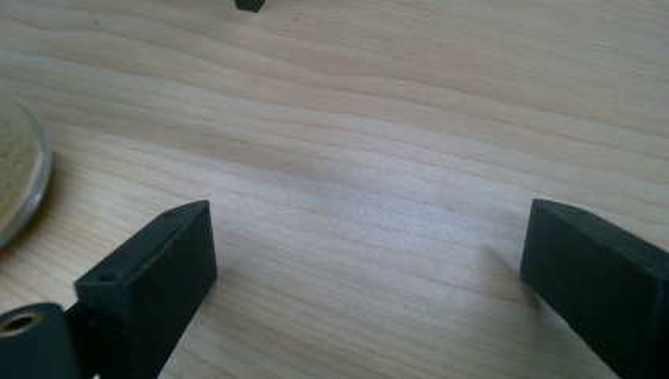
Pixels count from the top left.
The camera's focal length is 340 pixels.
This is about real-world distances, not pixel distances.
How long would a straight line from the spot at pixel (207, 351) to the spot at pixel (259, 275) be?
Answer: 1.9 centimeters.
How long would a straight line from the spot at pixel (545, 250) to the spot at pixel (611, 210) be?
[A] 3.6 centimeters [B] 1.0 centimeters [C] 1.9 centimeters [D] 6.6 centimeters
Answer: A
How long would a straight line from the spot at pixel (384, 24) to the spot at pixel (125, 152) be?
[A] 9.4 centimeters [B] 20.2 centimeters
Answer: A
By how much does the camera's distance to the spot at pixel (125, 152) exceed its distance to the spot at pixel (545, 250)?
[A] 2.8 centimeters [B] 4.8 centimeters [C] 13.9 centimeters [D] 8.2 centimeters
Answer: A
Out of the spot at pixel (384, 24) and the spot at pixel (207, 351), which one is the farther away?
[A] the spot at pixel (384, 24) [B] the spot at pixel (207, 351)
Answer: A
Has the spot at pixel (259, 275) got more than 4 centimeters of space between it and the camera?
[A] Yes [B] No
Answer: A
